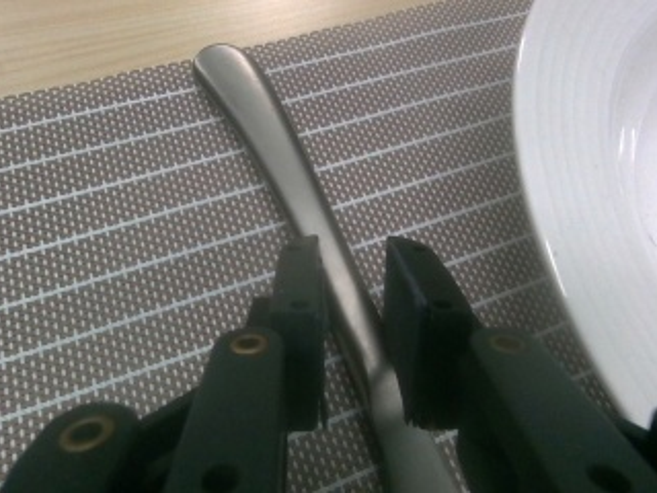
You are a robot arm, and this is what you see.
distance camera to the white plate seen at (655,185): 127 millimetres
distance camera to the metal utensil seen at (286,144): 124 millimetres
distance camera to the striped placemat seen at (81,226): 112 millimetres
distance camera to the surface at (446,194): 129 millimetres
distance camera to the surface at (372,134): 133 millimetres
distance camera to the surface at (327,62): 142 millimetres
